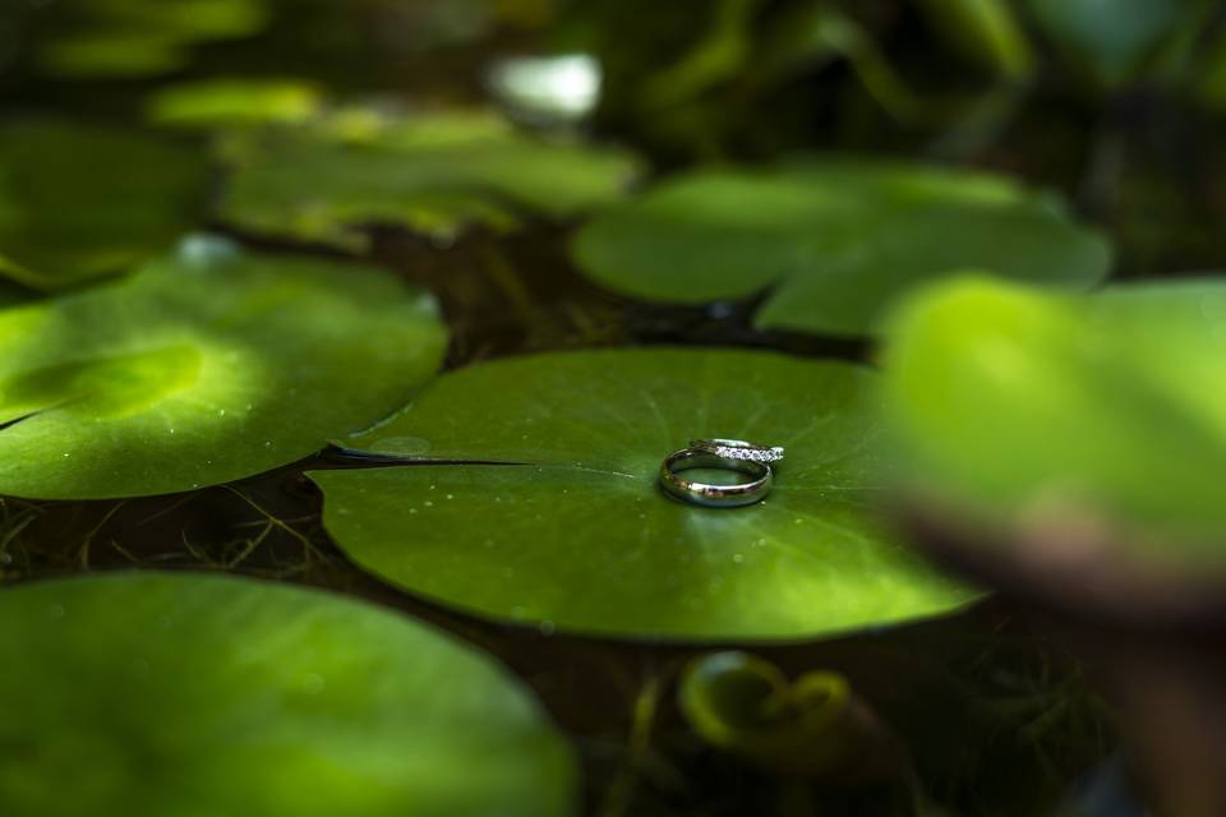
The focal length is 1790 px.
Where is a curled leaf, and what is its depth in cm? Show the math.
Position in the image: (780, 716)
Edge pixels: (681, 686), (898, 755)
Apparent span = sqrt((898 - 681)^2 + (755 - 686)^2) = 228 px
Actual span: about 3.7 cm
Depth = focal length * actual span / apparent span = 1790 * 3.7 / 228 = 29.0 cm
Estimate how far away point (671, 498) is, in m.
0.348
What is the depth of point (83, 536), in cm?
34.5
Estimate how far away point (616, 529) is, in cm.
33.7
